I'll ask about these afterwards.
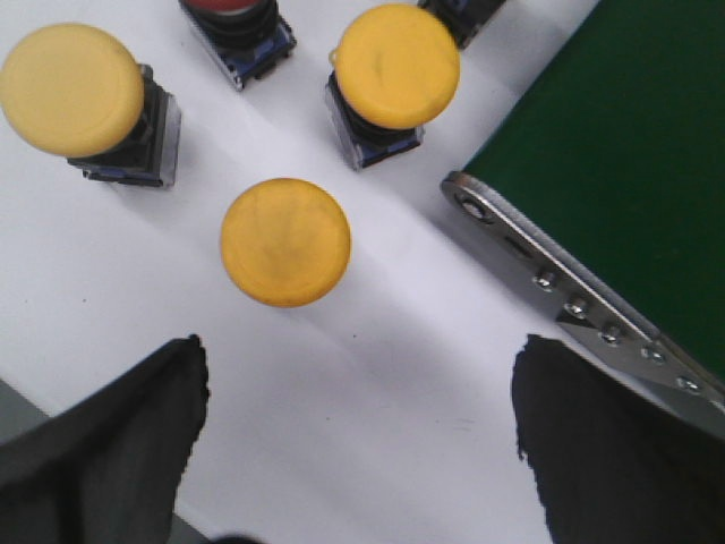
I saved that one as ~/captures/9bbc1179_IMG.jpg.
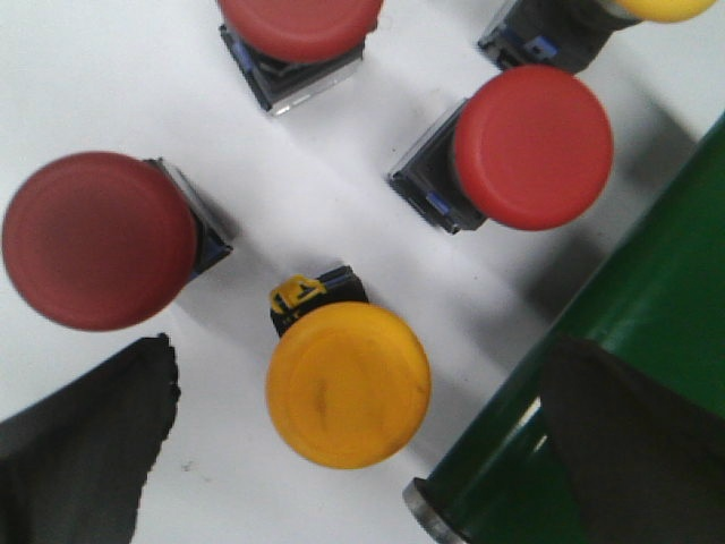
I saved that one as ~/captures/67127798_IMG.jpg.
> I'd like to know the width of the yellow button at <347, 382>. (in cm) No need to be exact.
Around 4 centimeters
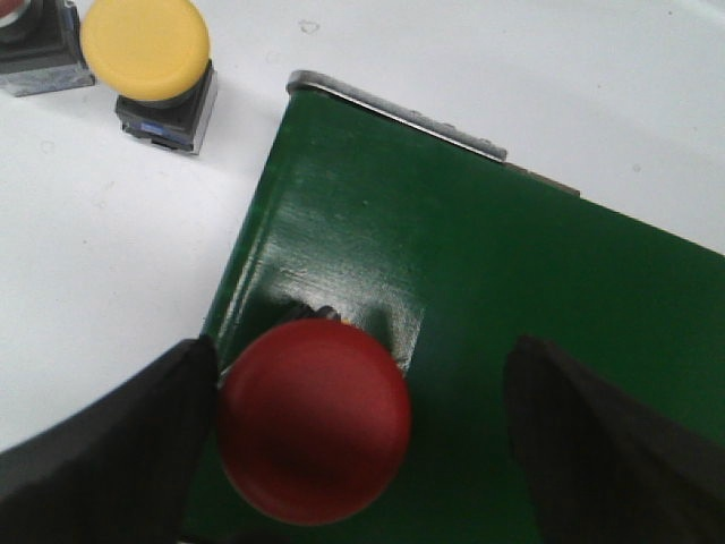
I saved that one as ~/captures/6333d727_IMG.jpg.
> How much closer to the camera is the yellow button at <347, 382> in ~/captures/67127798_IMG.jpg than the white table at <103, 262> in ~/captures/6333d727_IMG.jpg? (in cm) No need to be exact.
11 centimeters
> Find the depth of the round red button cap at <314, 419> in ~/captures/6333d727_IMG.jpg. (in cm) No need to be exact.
Around 11 centimeters
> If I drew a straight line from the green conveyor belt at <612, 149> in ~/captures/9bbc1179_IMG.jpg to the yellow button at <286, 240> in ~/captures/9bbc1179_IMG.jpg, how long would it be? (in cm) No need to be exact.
Around 11 centimeters
